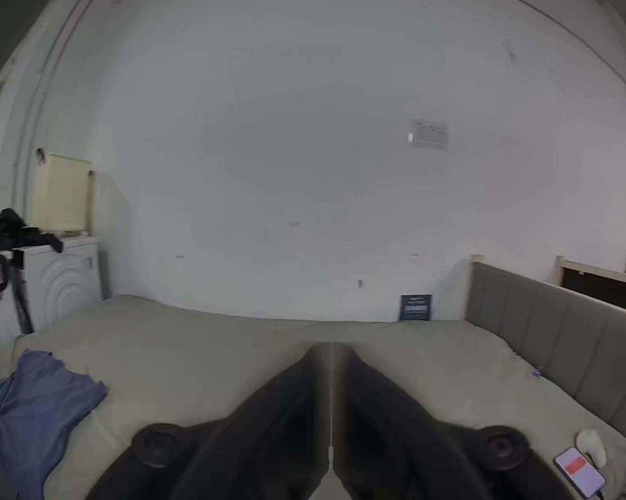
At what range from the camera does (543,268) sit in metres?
1.176

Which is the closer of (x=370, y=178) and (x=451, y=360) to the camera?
(x=451, y=360)

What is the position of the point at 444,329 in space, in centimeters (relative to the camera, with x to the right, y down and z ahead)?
(60.7, 38.1, 100.3)

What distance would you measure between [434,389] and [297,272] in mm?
808

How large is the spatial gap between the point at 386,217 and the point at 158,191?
1224mm

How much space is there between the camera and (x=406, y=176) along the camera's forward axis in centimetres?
116.3

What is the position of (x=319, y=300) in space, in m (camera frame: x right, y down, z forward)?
(0.033, 0.258, 1.228)

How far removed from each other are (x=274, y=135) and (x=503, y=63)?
1.627 metres

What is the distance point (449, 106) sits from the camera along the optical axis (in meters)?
1.076

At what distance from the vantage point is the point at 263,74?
108.9 centimetres

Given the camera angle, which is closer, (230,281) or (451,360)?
(451,360)

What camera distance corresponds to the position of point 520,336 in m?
0.608

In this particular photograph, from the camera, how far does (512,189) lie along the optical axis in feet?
3.687

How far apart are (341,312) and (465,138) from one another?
1.186 metres

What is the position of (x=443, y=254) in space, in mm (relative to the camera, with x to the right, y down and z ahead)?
(703, 29, 1210)

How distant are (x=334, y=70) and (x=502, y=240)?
1.387 metres

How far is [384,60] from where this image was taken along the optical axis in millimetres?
1057

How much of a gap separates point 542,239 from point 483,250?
1.723ft

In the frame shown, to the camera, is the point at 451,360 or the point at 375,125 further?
the point at 375,125

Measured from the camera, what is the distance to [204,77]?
1083 mm

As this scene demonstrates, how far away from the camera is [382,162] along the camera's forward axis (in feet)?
3.788
